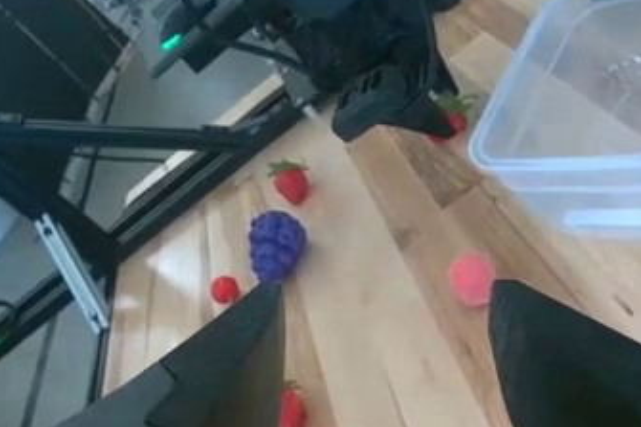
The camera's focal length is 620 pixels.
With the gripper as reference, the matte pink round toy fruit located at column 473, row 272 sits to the right.
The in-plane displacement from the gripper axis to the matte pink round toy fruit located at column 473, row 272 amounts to 75 millimeters right and 120 millimeters down.
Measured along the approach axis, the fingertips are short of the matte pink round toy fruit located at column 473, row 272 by 243 millimeters.
